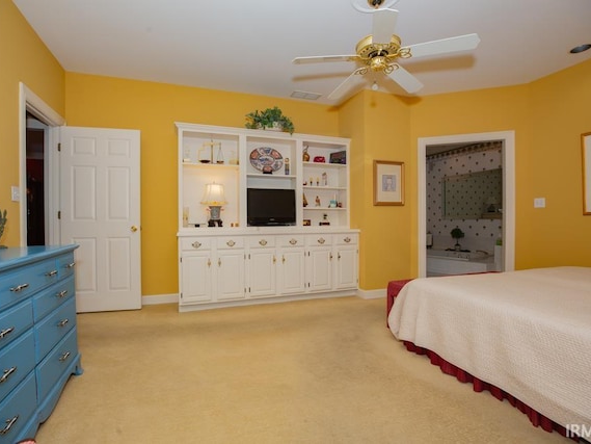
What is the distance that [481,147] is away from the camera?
19.3ft

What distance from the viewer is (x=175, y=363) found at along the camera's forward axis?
6.99 feet

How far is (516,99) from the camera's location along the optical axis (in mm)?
3940

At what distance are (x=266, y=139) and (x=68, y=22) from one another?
90.5 inches

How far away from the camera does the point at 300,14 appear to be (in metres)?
2.47

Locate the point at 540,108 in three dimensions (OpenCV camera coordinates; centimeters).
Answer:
(310, -144, 378)

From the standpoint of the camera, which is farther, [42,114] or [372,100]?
[372,100]

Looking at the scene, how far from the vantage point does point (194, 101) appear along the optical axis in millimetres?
3828

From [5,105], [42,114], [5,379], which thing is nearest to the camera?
[5,379]

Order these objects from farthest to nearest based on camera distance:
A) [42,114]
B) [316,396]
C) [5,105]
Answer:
[42,114]
[5,105]
[316,396]

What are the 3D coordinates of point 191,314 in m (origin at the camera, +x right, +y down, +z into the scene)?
(-1.20, 1.06, 3.24)

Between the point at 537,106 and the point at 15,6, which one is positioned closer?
the point at 15,6

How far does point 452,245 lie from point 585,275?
406 centimetres

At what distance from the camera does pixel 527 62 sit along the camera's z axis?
339cm

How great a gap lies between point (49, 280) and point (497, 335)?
2538 millimetres

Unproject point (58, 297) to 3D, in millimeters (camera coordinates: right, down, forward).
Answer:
(-1405, 449, 1636)

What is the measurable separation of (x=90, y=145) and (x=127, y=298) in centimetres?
185

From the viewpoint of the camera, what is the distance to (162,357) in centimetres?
222

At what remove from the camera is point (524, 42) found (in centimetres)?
298

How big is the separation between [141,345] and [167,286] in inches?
53.0

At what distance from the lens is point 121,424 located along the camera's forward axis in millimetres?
1483

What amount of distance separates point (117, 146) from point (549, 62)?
5.09m
